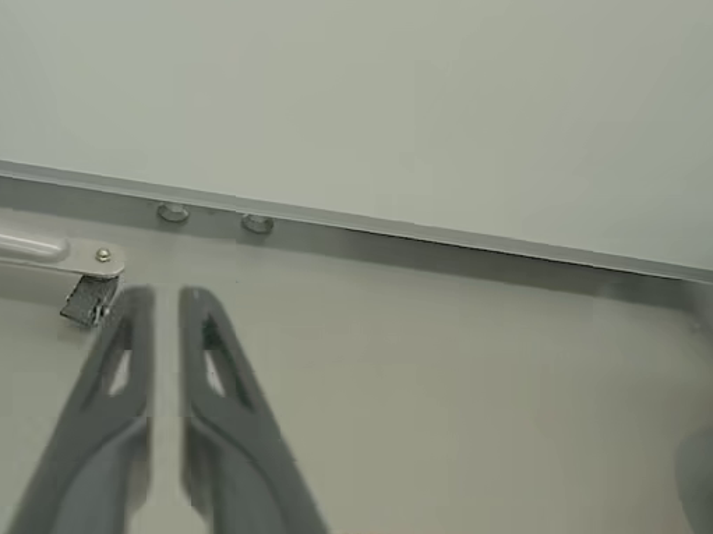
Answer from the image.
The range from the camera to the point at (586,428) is 30 in.
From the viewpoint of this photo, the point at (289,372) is 27 in away.
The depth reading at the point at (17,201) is 29 in.
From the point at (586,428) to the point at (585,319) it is 7 in.
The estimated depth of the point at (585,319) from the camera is 35 in.
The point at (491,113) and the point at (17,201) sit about 20 in from each other.
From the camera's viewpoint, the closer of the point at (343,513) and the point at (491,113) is the point at (343,513).
